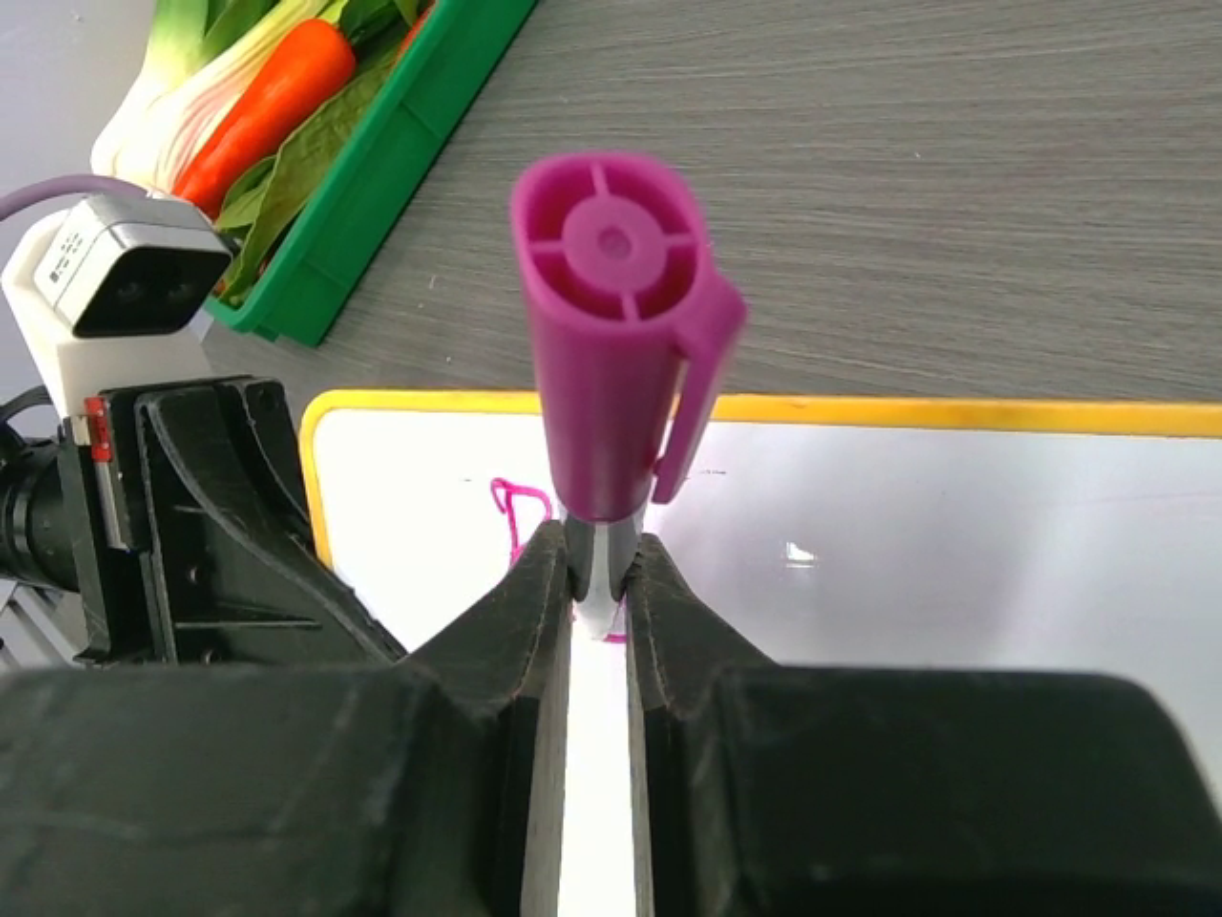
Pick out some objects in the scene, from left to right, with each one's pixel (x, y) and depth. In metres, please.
- green leafy vegetable: [174, 50]; 0.492 m
- green leafy vegetable: [300, 167]; 0.489 m
- green plastic basket: [308, 281]; 0.484 m
- orange carrot: [314, 62]; 0.478 m
- whiteboard with yellow frame: [837, 530]; 0.161 m

